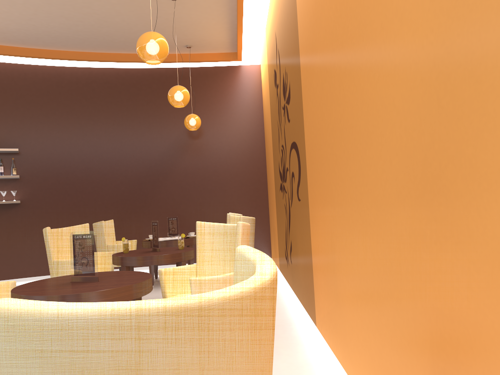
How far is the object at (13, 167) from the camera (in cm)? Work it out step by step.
Opposite edges: (13, 158), (13, 175)
Real size ~ 28.9 cm
Apparent size = 175 - 158 = 17 px
Focal length ~ 430 px
Depth = focal length * real size / apparent size = 430 * 28.9 / 17 = 731.0 cm
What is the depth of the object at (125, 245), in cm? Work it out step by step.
Opposite edges: (124, 237), (125, 253)
Real size ~ 17.6 cm
Apparent size = sqrt((125 - 124)**2 + (253 - 237)**2) = 16 px
Depth = focal length * real size / apparent size = 430 * 17.6 / 16 = 473.0 cm
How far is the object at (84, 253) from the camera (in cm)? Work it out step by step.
Opposite edges: (85, 233), (84, 282)
Real size ~ 32.5 cm
Apparent size = sqrt((85 - 84)**2 + (282 - 233)**2) = 49 px
Depth = focal length * real size / apparent size = 430 * 32.5 / 49 = 285.2 cm
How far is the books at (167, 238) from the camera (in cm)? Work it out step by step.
Opposite edges: (158, 239), (179, 237)
Real size ~ 30.5 cm
Apparent size = sqrt((179 - 158)**2 + (239 - 237)**2) = 21 px
Depth = focal length * real size / apparent size = 430 * 30.5 / 21 = 624.5 cm
